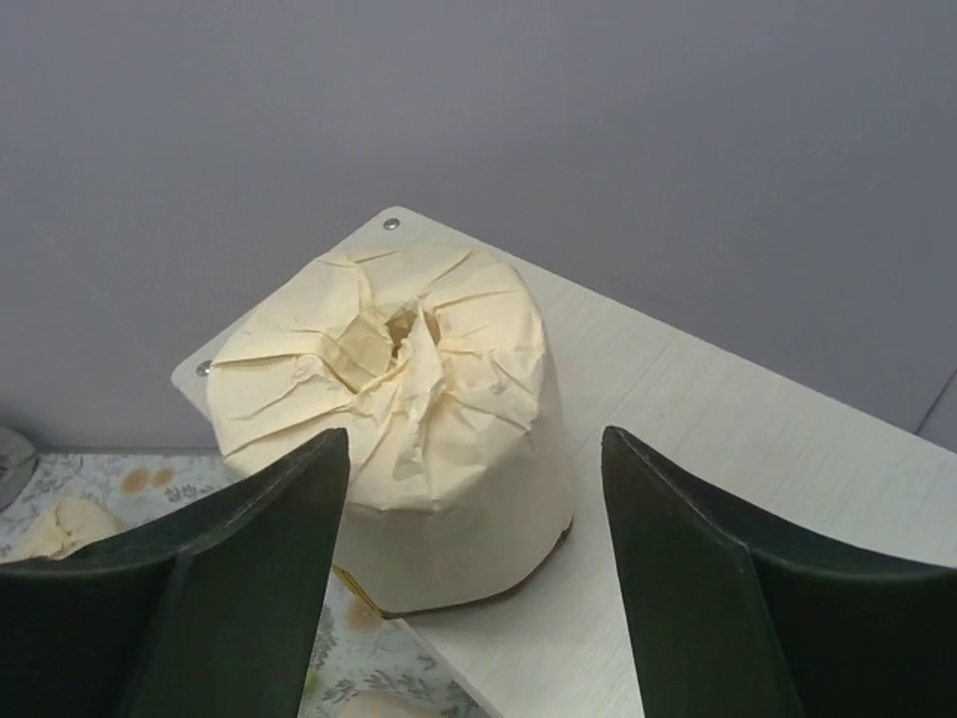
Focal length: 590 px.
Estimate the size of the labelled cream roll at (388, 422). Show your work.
Actual span ≈ 13.5 cm
Edge pixels: (357, 252), (422, 609)
Apparent span = √((422 − 357)² + (609 − 252)²) = 363 px
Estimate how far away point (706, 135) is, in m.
0.396
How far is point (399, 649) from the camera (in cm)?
56.9
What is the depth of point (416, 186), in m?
0.459
